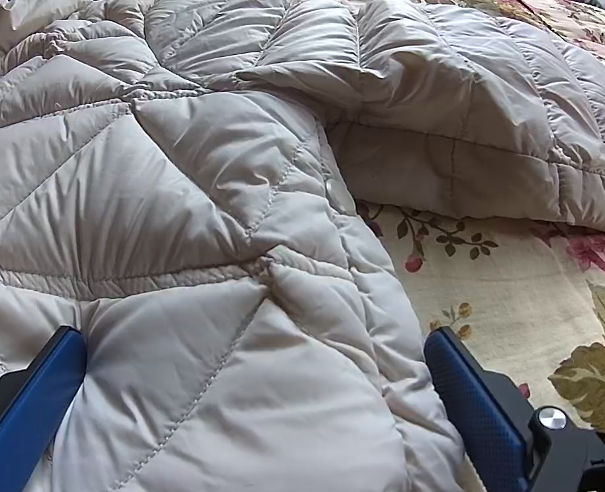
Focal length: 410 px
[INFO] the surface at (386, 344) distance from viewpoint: 9.7 centimeters
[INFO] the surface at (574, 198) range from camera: 14.0 centimeters
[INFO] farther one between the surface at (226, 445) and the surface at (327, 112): the surface at (327, 112)
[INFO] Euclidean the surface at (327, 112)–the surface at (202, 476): 12.8 centimeters
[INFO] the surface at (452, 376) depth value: 9.3 centimeters
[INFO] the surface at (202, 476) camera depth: 7.0 centimeters
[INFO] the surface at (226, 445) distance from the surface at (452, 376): 5.6 centimeters
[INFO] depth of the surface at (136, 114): 13.9 centimeters
